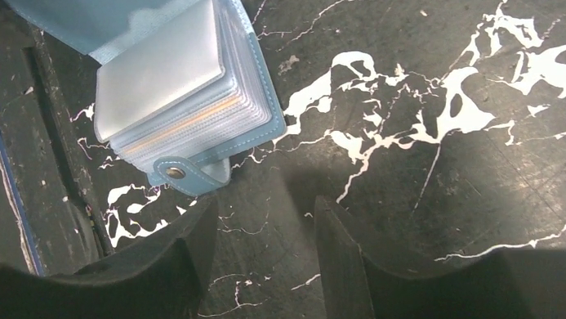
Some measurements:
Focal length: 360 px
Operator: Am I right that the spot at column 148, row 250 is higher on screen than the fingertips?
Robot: nope
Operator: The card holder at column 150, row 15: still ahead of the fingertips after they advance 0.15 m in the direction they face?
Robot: nope
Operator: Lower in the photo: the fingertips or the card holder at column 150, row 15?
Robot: the fingertips
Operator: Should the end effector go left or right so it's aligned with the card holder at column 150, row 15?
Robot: left
